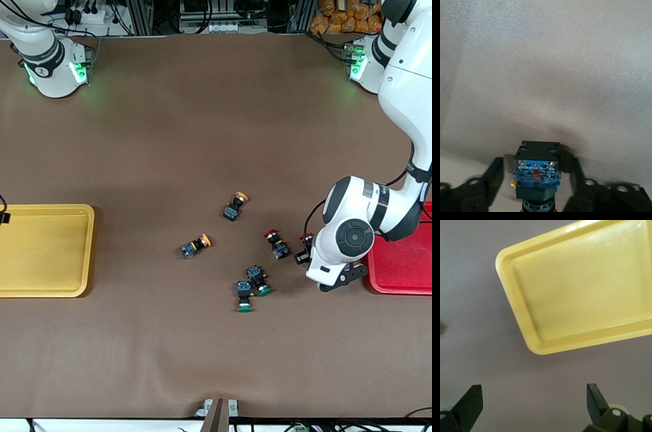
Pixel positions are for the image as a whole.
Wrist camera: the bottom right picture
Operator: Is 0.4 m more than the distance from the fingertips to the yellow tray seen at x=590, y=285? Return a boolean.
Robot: true
